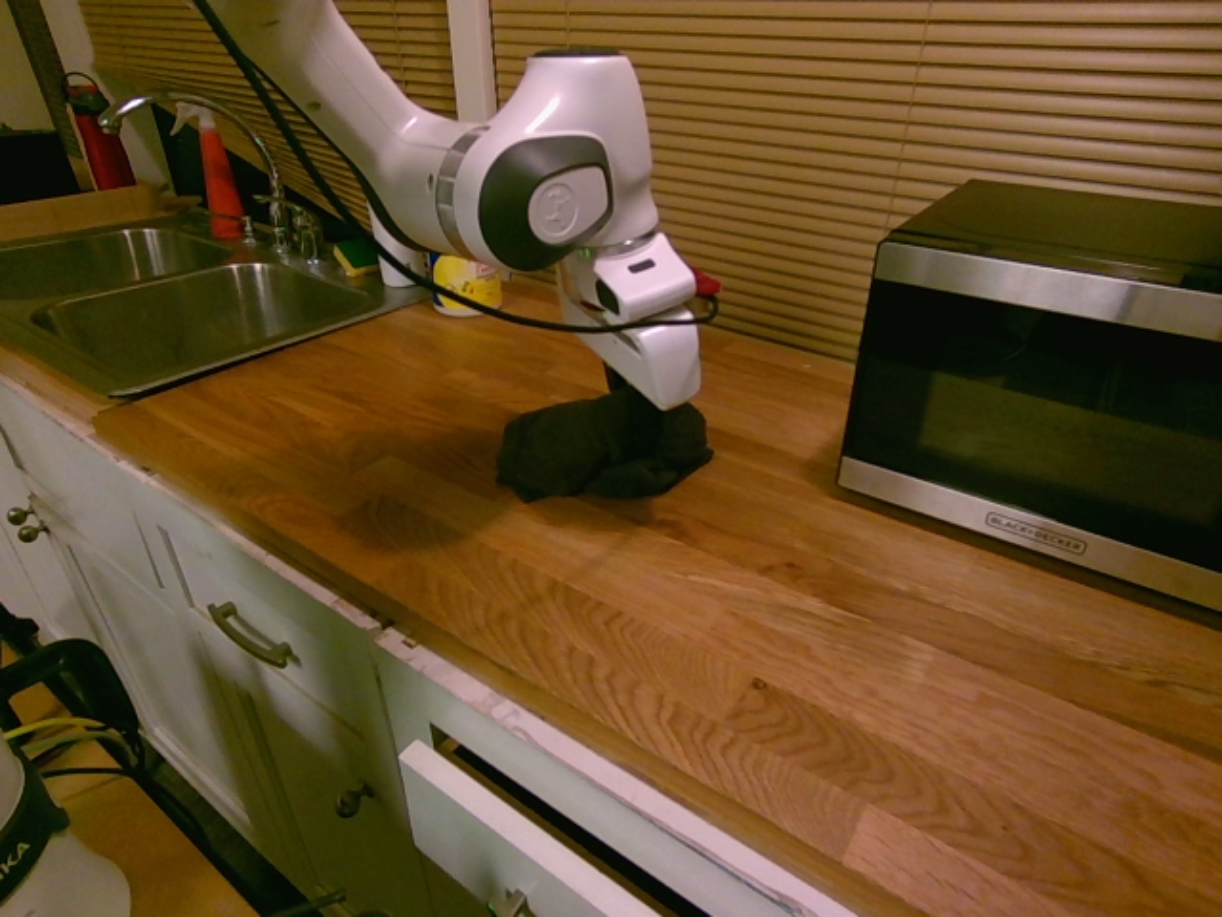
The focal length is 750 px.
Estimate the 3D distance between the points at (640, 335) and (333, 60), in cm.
26.7
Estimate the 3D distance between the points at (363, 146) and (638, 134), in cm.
19.1
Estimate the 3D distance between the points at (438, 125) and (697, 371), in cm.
25.7
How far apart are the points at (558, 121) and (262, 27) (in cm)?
17.7
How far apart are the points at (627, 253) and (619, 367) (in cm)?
10.5
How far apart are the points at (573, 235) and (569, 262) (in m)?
0.077
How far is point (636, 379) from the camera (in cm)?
61.3
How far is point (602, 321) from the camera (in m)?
0.644
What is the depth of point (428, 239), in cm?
53.9
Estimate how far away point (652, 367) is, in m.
0.566
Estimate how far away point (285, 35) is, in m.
0.432
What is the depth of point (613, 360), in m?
0.646
